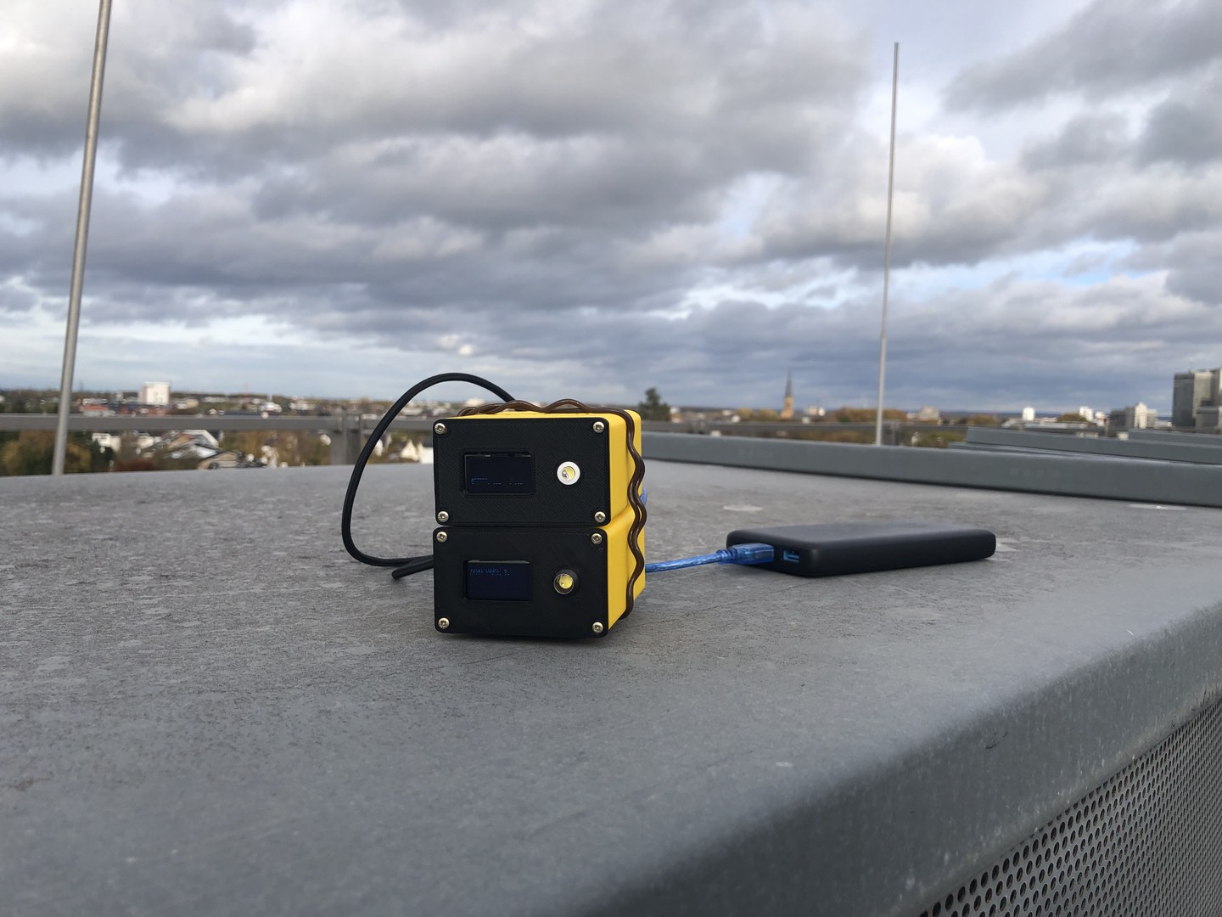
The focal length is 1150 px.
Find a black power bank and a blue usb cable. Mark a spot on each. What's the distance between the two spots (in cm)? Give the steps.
Black power bank: pixel (868, 547), depth: about 64.2 cm
Blue usb cable: pixel (719, 558), depth: about 63.7 cm
Difference across the image: about 8.4 cm
Depth difference = 64.2 - 63.7 = 0.5 cm
Straight-line distance = sqrt(difference across the image^2 + depth difference^2) = sqrt(8.4^2 + 0.5^2) = 8.4 cm
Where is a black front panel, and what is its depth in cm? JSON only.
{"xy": [521, 471], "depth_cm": 48.1}
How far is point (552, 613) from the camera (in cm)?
48.6
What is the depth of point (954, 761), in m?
0.41
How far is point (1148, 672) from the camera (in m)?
0.51
